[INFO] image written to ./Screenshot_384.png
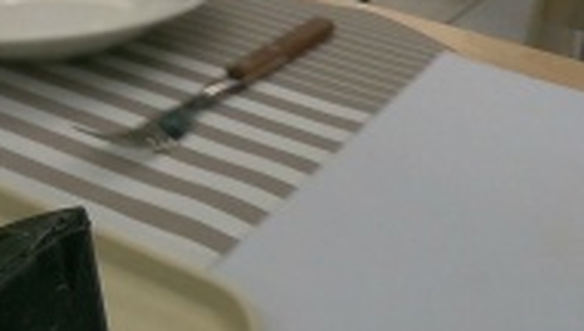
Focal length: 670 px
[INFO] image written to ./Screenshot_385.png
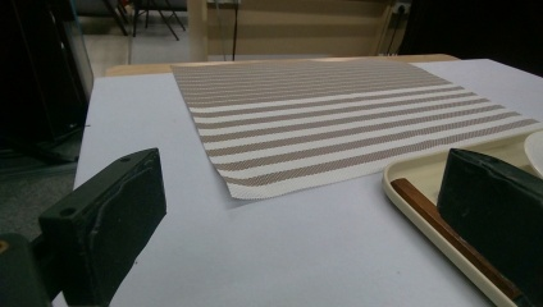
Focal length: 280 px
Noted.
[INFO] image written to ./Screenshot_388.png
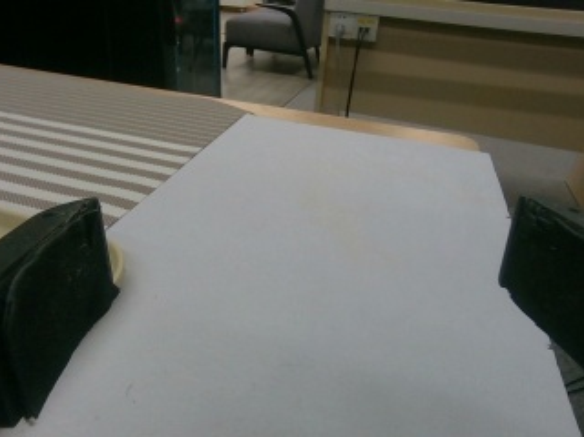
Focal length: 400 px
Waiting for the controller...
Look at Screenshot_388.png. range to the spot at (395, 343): 19.5 centimeters
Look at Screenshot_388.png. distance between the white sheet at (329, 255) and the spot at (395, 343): 7.1 centimeters
